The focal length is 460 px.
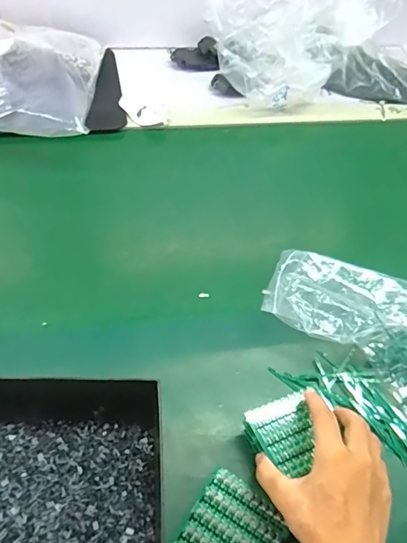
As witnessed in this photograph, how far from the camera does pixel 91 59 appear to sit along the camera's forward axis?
86.6cm

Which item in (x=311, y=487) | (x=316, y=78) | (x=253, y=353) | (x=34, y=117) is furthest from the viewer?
(x=316, y=78)

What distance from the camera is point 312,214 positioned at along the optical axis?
98.0 centimetres

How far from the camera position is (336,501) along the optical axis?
0.34 metres

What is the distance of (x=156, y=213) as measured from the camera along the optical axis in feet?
2.77

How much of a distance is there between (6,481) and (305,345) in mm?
339

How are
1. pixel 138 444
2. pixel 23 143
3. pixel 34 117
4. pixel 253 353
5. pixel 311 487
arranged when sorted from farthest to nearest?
pixel 23 143
pixel 34 117
pixel 253 353
pixel 138 444
pixel 311 487

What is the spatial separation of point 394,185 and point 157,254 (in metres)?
0.51

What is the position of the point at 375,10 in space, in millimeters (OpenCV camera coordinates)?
(332, -503, 961)

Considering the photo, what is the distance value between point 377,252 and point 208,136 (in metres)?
0.46

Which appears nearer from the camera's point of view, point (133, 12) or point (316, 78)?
point (316, 78)

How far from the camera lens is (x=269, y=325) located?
549 mm

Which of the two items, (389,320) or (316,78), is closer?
(389,320)

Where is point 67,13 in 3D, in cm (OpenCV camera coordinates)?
(-27.8, -52.1, 96.9)

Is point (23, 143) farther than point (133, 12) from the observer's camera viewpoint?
No

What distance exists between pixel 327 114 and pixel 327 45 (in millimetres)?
114

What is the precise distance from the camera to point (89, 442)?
0.39m

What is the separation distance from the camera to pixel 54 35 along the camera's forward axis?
82.8cm

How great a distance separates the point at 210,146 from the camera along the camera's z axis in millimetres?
836

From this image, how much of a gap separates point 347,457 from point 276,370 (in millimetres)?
160

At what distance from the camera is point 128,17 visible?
1.00 m

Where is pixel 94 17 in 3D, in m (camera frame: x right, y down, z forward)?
(-0.228, -0.523, 0.989)

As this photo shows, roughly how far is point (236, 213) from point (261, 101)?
20.3cm
